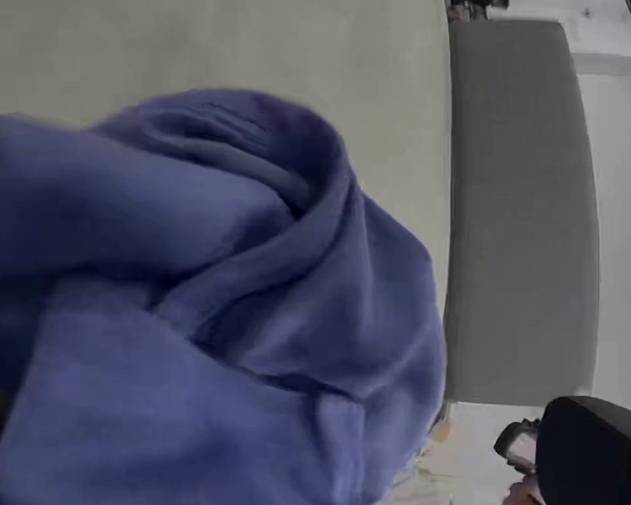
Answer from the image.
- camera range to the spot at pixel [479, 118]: 113 centimetres
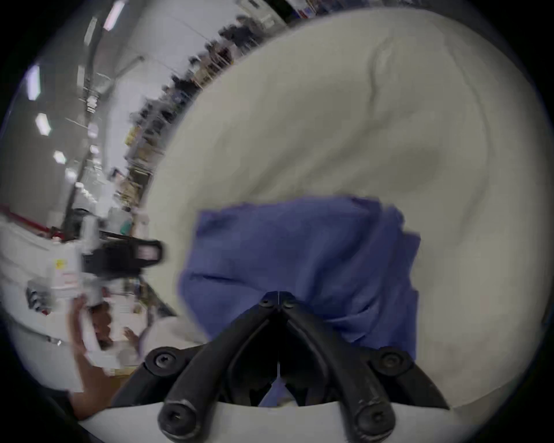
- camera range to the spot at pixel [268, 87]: 31 centimetres
